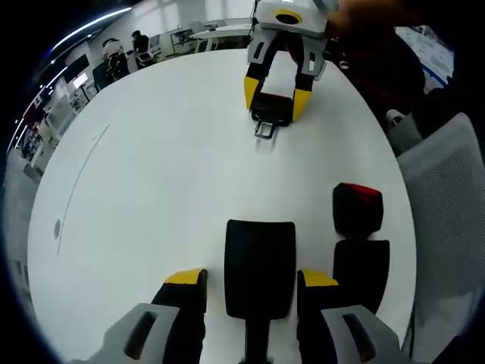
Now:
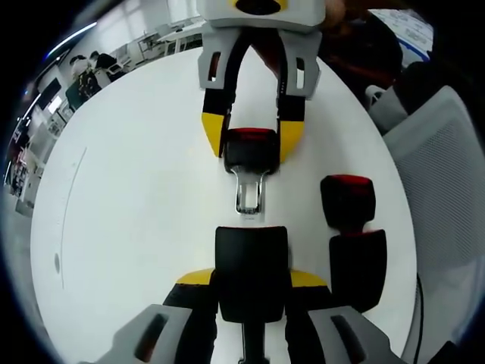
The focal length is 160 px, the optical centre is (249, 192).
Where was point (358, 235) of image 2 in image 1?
[364, 242]
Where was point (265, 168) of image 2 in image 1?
moved
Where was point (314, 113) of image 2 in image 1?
[331, 123]
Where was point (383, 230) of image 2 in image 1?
[387, 241]
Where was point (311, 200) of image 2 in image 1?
[322, 203]
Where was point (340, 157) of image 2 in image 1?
[353, 166]
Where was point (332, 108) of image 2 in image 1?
[349, 121]
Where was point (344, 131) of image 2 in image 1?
[359, 143]
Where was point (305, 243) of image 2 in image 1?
[311, 243]
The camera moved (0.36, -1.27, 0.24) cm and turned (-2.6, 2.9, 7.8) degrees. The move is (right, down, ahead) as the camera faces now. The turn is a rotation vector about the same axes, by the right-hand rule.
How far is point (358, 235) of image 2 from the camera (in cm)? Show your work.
In image 1: (364, 242)
Lens distortion: too large to triangulate
Depth by eye ≈ 10.1 cm
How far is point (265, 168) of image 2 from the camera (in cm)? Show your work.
In image 1: it moved, so can't triangulate
Depth by eye ≈ 14.1 cm
